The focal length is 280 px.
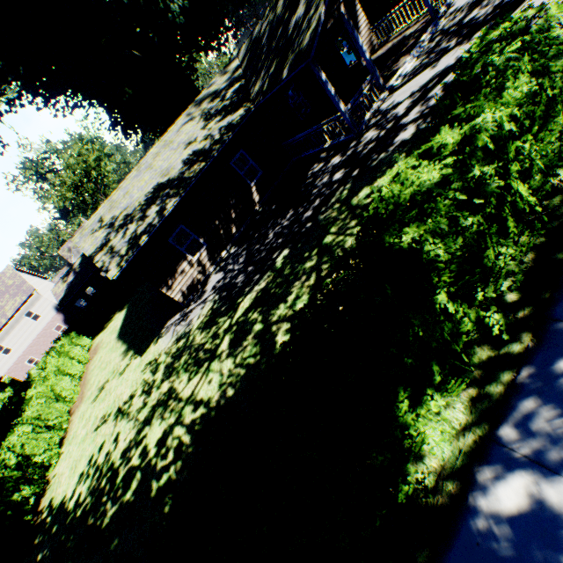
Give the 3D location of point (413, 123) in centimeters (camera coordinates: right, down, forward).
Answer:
(445, -531, 946)

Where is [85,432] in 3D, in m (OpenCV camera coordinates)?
(-9.47, 7.30, 13.62)

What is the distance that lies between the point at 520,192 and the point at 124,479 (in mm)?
12167

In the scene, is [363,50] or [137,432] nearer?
[137,432]

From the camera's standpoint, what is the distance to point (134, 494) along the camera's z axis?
26.2 ft

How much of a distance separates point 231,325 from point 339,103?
9.62 metres

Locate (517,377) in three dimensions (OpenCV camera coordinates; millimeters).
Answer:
(3051, 1244, 3637)

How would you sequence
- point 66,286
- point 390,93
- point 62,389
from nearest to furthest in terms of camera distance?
point 390,93, point 62,389, point 66,286

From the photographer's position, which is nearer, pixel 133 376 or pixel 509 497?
pixel 509 497

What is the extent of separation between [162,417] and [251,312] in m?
4.60

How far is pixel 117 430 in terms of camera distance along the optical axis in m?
11.3

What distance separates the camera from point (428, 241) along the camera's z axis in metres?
3.45

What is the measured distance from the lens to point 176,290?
13.8m

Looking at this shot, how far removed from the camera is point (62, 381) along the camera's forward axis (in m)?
18.9

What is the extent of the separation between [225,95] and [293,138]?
487 centimetres

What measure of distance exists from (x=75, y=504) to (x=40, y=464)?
521 cm

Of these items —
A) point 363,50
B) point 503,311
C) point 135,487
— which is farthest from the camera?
point 363,50

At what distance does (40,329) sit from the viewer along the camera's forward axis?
36.2 metres

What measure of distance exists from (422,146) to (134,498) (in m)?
10.9

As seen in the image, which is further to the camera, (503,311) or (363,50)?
(363,50)

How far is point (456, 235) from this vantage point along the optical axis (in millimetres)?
3414

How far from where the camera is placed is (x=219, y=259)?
1462cm

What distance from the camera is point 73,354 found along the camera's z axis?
22453 millimetres
